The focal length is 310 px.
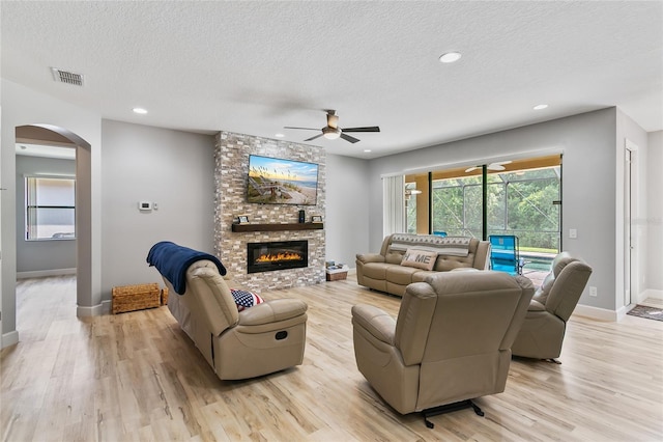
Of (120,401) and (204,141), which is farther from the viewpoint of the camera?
(204,141)

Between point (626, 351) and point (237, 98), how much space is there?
5.07 m

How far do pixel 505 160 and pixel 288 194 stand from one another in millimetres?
3886

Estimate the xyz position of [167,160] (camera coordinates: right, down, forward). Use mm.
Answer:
(-2729, -1007, 5160)

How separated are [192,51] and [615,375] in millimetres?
4618

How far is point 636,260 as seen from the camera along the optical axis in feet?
15.8

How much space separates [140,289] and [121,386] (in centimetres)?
240

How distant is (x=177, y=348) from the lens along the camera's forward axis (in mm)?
3250

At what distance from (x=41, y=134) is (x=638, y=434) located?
7.72 meters

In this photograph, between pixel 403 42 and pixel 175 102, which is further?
pixel 175 102

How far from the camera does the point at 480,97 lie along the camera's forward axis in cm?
375

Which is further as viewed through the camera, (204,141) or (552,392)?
(204,141)

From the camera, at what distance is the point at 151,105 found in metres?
4.02

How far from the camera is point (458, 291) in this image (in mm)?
1745

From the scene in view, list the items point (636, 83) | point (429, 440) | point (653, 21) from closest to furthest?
point (429, 440), point (653, 21), point (636, 83)

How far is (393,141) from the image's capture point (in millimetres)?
6051

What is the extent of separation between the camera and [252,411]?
7.16 feet

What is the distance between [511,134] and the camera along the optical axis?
5.16 m

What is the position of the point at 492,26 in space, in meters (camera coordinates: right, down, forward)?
(1.21, -1.46, 2.33)

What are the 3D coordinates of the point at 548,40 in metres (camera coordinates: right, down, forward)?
(1.75, -1.45, 2.51)

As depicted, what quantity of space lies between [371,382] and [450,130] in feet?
14.3

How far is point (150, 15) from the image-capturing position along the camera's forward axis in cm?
220

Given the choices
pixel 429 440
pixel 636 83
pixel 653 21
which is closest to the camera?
pixel 429 440
